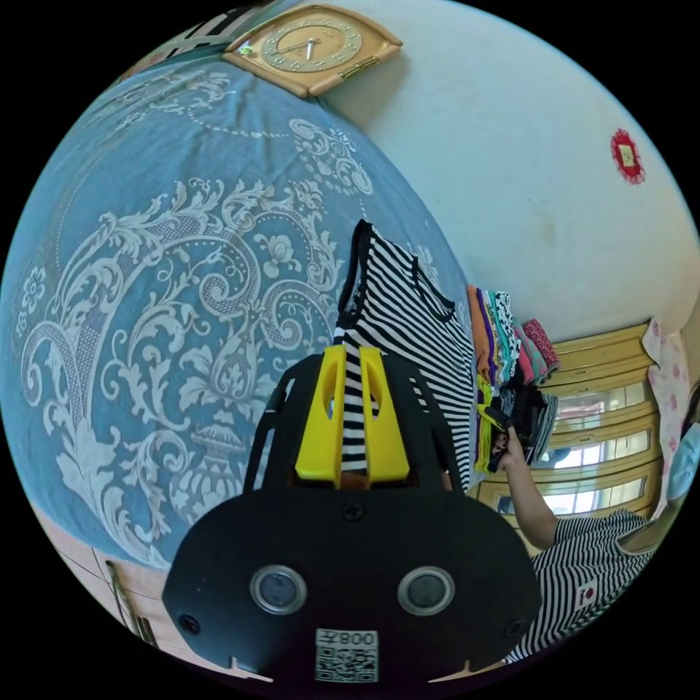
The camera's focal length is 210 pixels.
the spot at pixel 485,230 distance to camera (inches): 43.3
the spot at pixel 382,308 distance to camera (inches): 20.6
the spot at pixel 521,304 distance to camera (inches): 64.7
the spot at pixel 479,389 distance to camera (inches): 48.7
